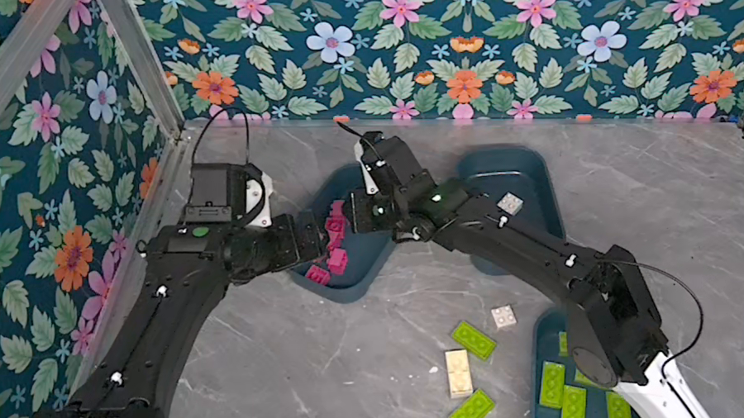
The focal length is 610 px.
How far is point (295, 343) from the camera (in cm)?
93.9
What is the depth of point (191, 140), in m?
1.218
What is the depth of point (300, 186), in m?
1.123
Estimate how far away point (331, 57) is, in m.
1.142
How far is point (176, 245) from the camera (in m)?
0.595
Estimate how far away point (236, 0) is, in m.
1.043
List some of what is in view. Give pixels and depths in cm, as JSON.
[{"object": "green long brick", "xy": [554, 383], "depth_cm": 88.4}, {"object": "green long brick", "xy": [479, 404], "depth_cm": 87.0}, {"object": "green long brick", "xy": [574, 406], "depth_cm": 86.1}, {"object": "white small brick", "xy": [503, 317], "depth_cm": 95.0}]
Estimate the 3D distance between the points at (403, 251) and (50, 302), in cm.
54.0
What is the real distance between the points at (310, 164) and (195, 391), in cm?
44.8
